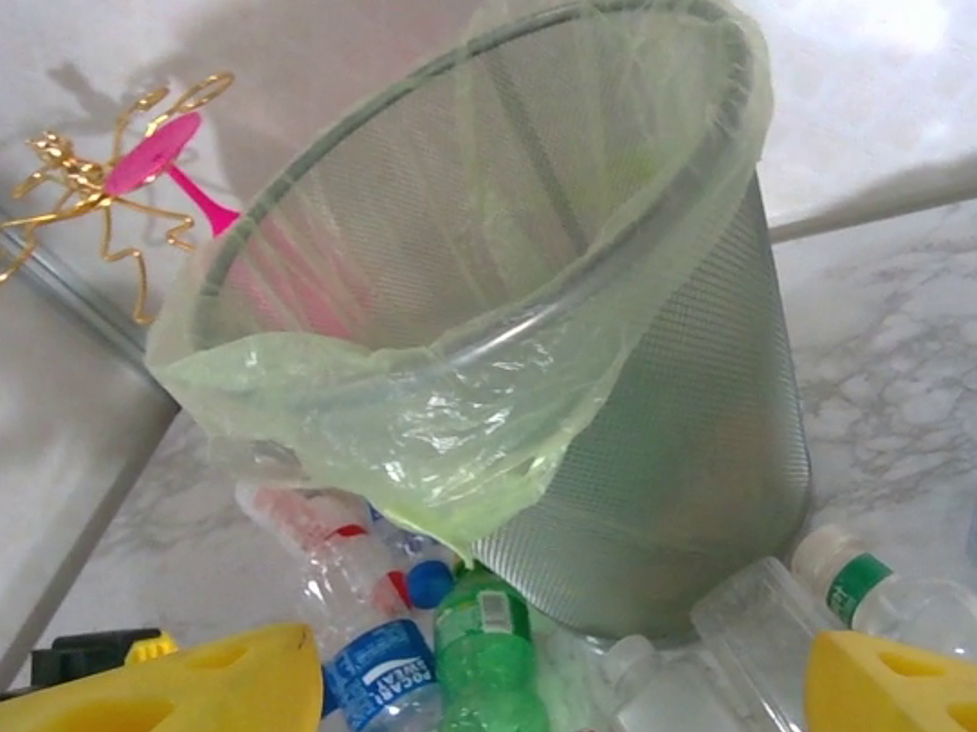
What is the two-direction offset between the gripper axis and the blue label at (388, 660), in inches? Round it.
Shift 4 inches left and 10 inches down.

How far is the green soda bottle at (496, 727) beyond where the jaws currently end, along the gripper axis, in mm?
197 millimetres more.

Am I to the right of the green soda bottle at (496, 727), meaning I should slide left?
yes

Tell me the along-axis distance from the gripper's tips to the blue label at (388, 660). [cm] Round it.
25 centimetres more.

